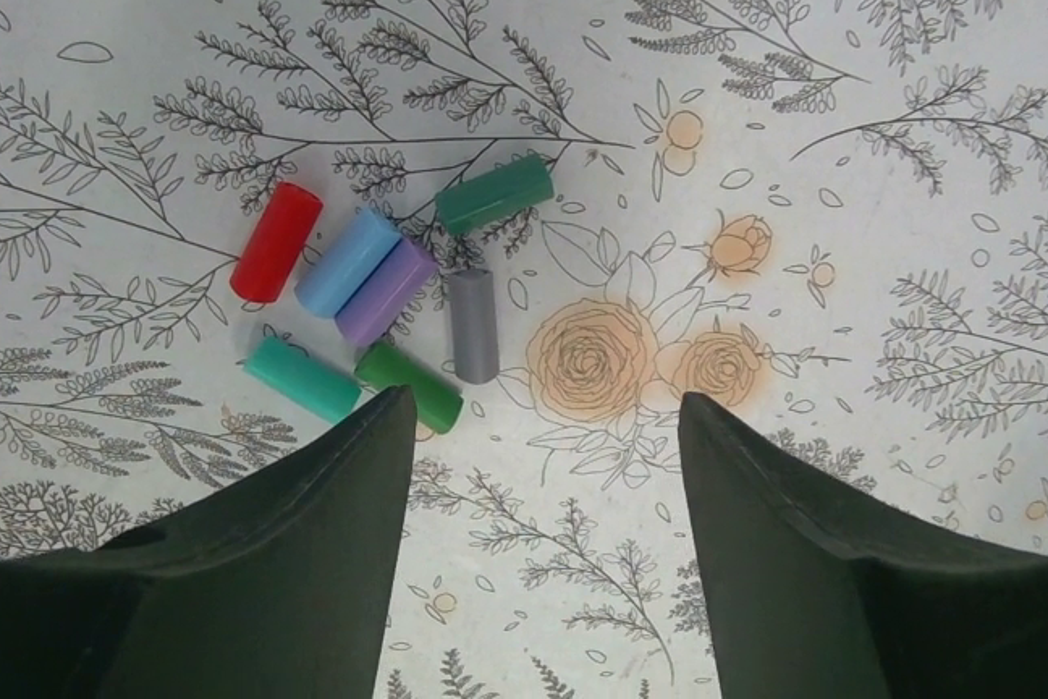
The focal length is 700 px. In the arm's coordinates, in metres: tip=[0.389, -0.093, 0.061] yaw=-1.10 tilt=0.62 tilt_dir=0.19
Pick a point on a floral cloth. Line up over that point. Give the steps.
Floral cloth: pixel (883, 125)
Spot straight below the gripper: (516, 331)
Offset right in the picture ≈ 0.109 m
Offset up in the picture ≈ 0.058 m
Picture right, in the arm's axes = (cos(yaw), sin(yaw)) = (cos(-1.10), sin(-1.10)) = (0.454, -0.891)
Picture up, in the arm's axes = (-sin(yaw), cos(yaw)) = (0.891, 0.454)
Move = offset right × picture right + offset up × picture up = 0.109 × (0.454, -0.891) + 0.058 × (0.891, 0.454) = (0.101, -0.071) m
Target = tip + move = (0.389, -0.093) + (0.101, -0.071) = (0.490, -0.164) m
Distance to move = √(0.101² + (-0.071)²) = 0.123 m
Already lined up (within 0.02 m)? 0.123 ≥ 0.02, so no
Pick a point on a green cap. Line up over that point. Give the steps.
Green cap: pixel (388, 368)
Spot straight below the gripper: (516, 331)
Offset right in the picture ≈ -0.037 m
Offset up in the picture ≈ -0.008 m
Picture right, in the arm's axes = (cos(yaw), sin(yaw)) = (cos(-1.10), sin(-1.10)) = (0.454, -0.891)
Picture up, in the arm's axes = (-sin(yaw), cos(yaw)) = (0.891, 0.454)
Move = offset right × picture right + offset up × picture up = -0.037 × (0.454, -0.891) + (-0.008) × (0.891, 0.454) = (-0.024, 0.029) m
Target = tip + move = (0.389, -0.093) + (-0.024, 0.029) = (0.365, -0.064) m
Distance to move = √((-0.024)² + 0.029²) = 0.038 m
Already lined up (within 0.02 m)? 0.038 ≥ 0.02, so no
